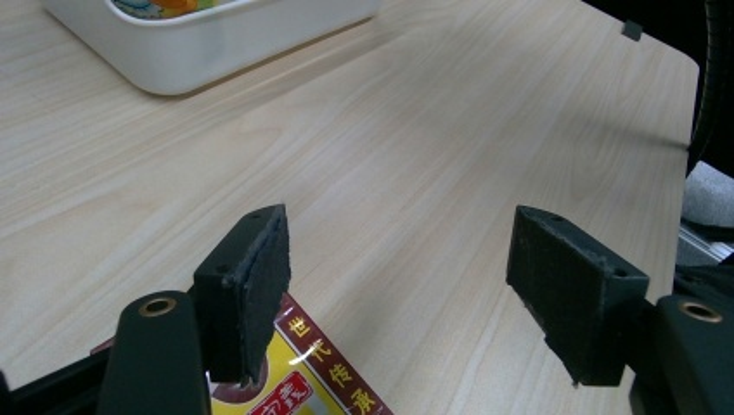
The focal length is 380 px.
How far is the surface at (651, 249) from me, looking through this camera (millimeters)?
It's roughly 233 millimeters from the lens.

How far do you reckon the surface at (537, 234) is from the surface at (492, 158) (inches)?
I'd say 6.8 inches.

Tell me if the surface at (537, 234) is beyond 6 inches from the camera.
No.

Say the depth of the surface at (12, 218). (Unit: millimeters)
It's roughly 156 millimeters from the lens.

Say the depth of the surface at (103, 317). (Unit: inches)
I'd estimate 5.6 inches.

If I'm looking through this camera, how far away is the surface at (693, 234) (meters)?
That's 1.216 meters.

